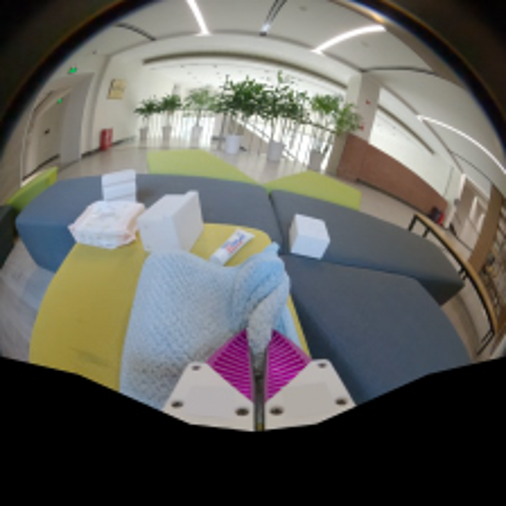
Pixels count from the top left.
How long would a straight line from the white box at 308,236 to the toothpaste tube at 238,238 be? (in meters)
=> 0.174
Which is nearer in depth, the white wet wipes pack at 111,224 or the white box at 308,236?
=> white wet wipes pack
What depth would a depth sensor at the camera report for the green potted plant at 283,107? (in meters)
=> 3.143
